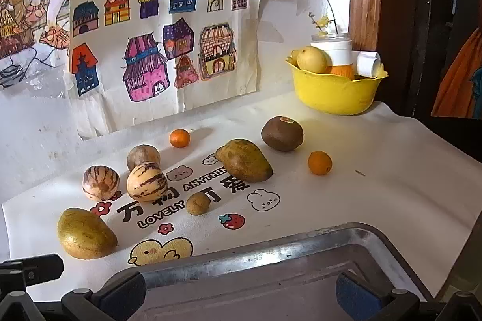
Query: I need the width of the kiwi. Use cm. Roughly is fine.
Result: 6 cm.
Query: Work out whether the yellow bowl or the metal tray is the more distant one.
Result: The yellow bowl.
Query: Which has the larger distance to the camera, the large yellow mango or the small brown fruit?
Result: The small brown fruit.
